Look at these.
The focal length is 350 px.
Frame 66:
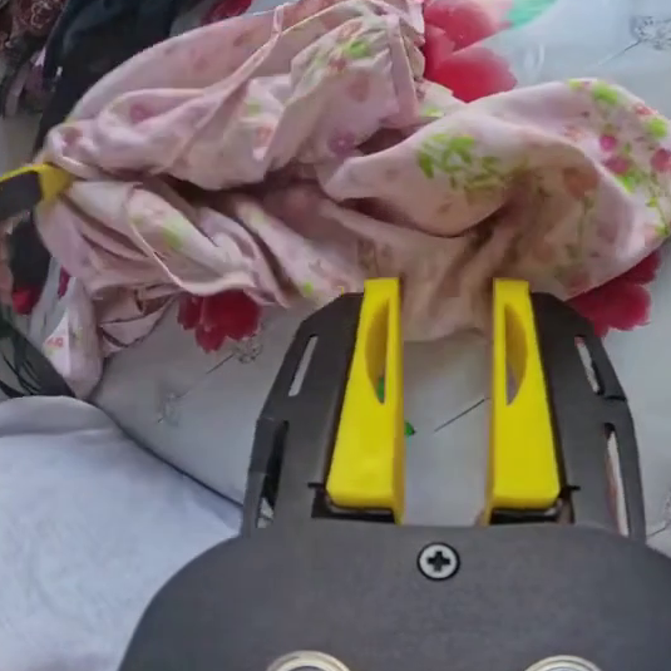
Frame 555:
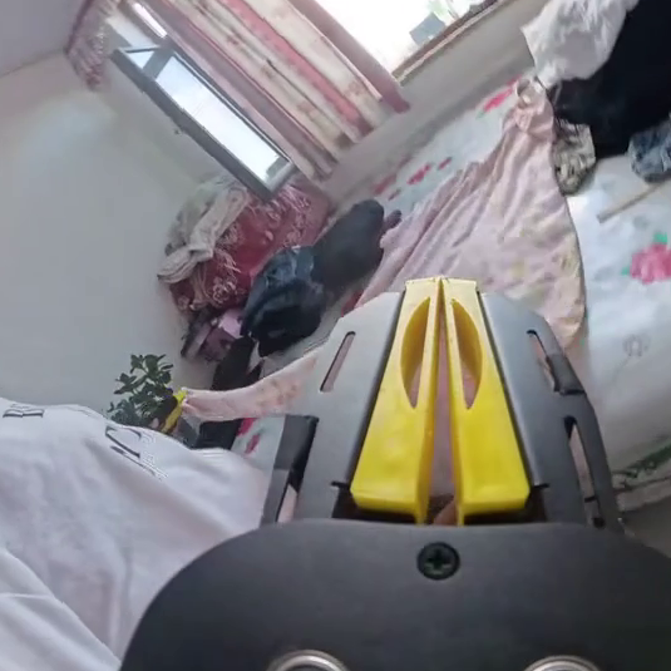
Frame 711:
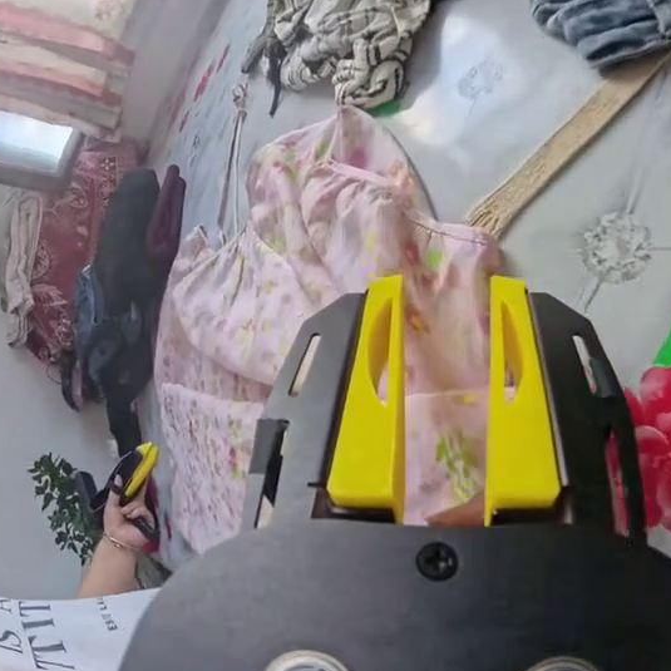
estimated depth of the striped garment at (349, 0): 24.8 centimeters
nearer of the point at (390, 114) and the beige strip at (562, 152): The beige strip at (562, 152)
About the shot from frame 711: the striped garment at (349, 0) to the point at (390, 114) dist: 15.8 centimeters
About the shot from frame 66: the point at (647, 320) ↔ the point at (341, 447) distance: 14.8 centimeters
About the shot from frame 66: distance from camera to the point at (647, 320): 11.8 centimeters
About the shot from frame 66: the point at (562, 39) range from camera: 13.4 centimeters
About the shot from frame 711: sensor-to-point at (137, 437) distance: 110.6 centimeters
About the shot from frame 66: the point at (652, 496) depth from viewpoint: 11.3 centimeters
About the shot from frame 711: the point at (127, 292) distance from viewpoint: 72.3 centimeters
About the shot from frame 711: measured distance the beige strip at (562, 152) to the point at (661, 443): 14.8 centimeters
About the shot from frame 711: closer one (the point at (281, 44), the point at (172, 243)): The point at (281, 44)
